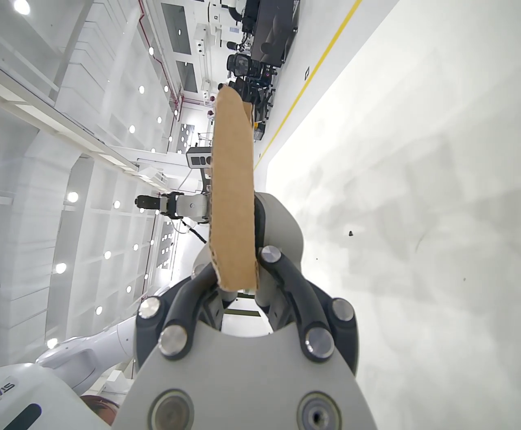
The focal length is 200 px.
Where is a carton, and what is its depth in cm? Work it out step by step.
Location: (232, 183)
Endpoints: (227, 86), (234, 291)
Size in the image = √((234 - 227)² + (291 - 86)²) = 205 px
Real size ≈ 9.4 cm
Depth = focal length × real size / size in the image = 200 × 9.4 / 205 = 9.2 cm
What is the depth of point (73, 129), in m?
3.44
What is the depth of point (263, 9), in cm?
230.3
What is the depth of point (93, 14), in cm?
355.3
